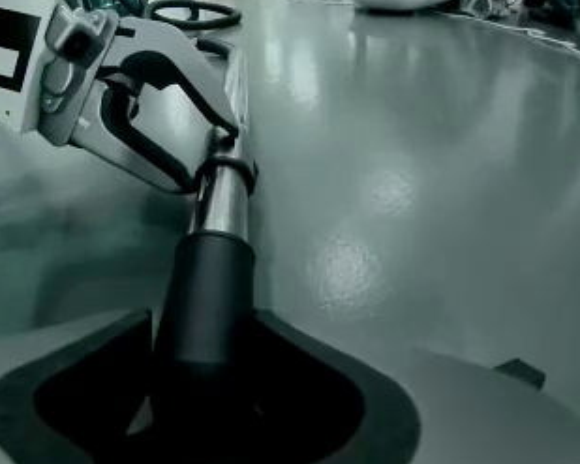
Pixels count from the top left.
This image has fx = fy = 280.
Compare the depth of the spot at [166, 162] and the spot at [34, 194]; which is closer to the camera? the spot at [166, 162]
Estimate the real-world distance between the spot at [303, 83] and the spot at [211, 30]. approx. 63.7 cm
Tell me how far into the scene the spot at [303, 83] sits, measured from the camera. approx. 43.4 cm
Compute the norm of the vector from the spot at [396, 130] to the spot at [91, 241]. approx. 34.6 cm
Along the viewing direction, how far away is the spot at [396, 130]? approx. 32.4 cm
